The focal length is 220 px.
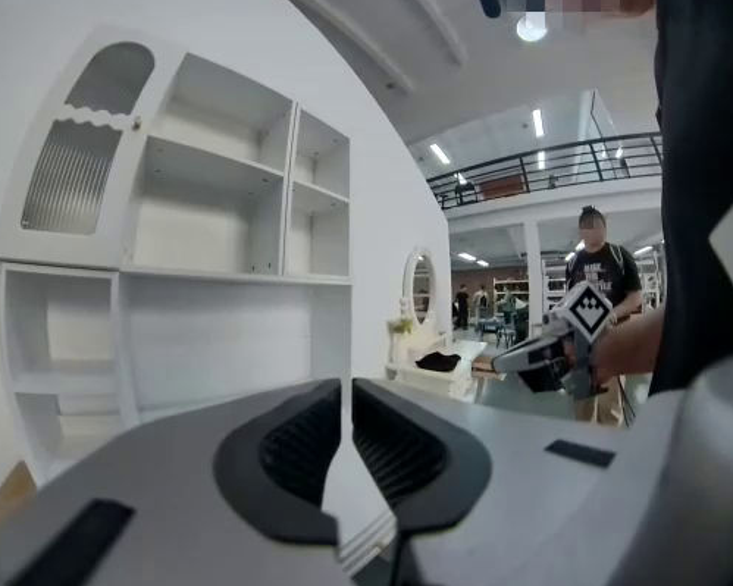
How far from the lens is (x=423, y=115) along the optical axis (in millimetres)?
4030

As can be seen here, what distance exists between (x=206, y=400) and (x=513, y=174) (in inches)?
206.16

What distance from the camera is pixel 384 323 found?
1.402m

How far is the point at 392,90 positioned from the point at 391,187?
4.413 m

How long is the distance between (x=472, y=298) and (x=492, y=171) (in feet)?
12.577

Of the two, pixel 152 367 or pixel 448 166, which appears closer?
pixel 152 367

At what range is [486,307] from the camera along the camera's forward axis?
6.250 m

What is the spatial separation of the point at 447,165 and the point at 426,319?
498.3 cm

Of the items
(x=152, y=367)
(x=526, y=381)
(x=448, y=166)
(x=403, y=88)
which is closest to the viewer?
(x=526, y=381)

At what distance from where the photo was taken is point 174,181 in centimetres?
49.4

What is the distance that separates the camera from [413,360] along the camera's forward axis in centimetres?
140.4

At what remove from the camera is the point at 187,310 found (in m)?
0.572

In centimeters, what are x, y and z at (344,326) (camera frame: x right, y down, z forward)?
(-8.2, 12.9, 83.8)

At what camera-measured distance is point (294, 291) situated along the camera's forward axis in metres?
0.889

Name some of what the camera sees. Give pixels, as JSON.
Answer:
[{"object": "shelves", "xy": [212, 266]}]

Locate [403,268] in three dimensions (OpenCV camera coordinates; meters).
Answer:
(0.266, -0.178, 1.592)

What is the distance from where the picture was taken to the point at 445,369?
130.5 centimetres

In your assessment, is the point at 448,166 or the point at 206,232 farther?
the point at 448,166
